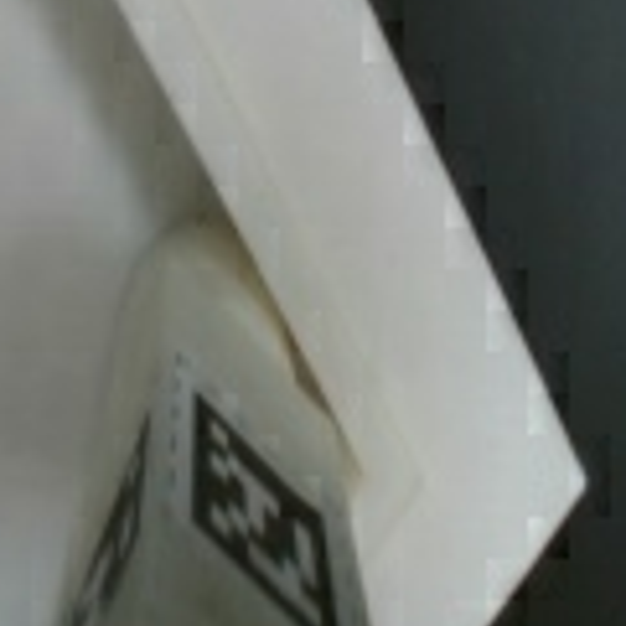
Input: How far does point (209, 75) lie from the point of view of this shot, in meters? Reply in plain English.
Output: The z-distance from the camera to point (209, 75) is 0.119 m.
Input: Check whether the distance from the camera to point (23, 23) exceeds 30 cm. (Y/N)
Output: N.
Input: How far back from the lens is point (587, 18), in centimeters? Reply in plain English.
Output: From the viewpoint of this photo, point (587, 18) is 15.7 cm away.
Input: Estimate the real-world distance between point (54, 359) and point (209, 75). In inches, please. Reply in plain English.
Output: Going straight from point (54, 359) to point (209, 75) covers 2.0 in.
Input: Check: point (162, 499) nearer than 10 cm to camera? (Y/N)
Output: Y.
